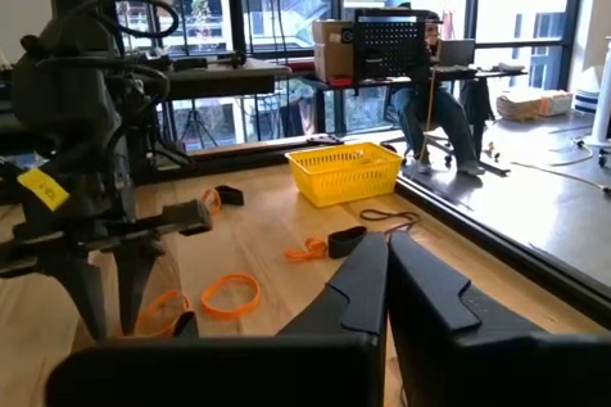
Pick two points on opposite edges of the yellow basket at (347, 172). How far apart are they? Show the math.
True size: about 15.5 cm
Edges: (295, 181), (399, 166)
Apparent size = sqrt((399 - 295)^2 + (181 - 166)^2) = 105 px
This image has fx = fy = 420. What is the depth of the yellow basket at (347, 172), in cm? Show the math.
Depth = focal length * true size / apparent size = 420 * 15.5 / 105 = 62.0 cm
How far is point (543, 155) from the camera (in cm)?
352.0
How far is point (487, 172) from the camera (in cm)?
321.4
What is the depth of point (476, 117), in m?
3.50
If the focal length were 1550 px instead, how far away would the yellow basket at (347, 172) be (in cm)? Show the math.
Depth = focal length * true size / apparent size = 1550 * 15.5 / 105 = 228.8 cm
